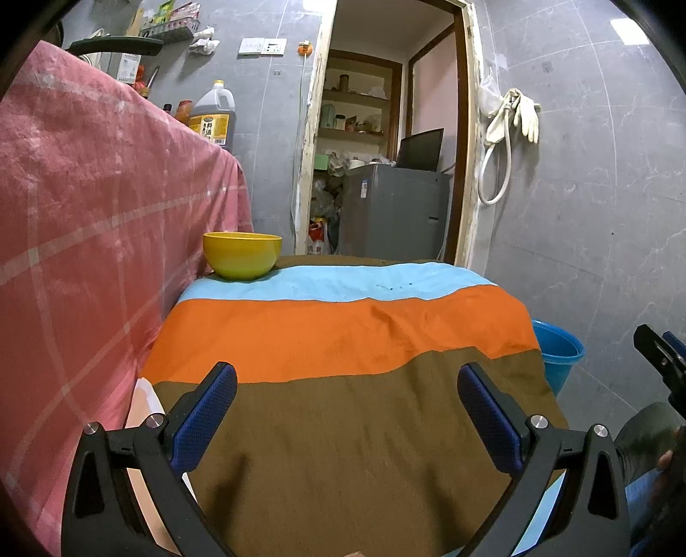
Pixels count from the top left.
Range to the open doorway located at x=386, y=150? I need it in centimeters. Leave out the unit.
209.4
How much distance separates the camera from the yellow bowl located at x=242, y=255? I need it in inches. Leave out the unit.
14.5
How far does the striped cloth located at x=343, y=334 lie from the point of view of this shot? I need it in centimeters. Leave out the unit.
26.1
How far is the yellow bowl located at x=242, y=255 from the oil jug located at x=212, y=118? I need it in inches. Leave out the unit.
18.9
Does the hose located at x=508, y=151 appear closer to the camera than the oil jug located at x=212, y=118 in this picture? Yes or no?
no
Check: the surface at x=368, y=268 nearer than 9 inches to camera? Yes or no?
no
